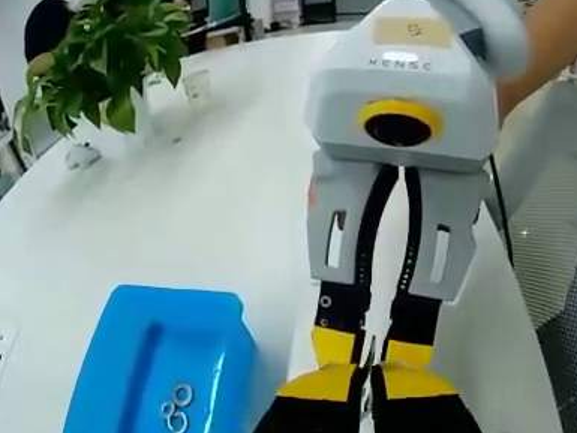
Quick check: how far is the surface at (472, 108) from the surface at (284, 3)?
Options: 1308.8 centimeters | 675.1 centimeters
675.1 centimeters
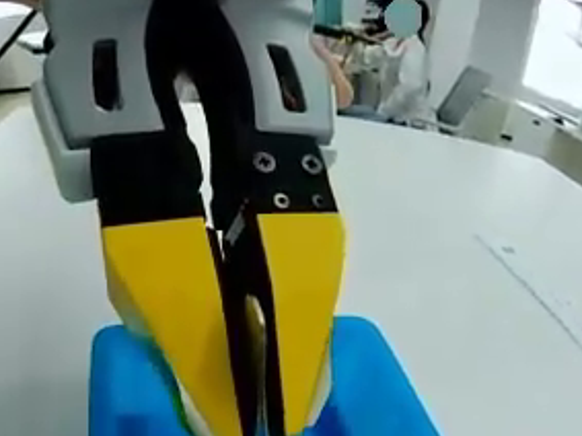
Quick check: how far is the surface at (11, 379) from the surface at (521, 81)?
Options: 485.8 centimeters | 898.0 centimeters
485.8 centimeters
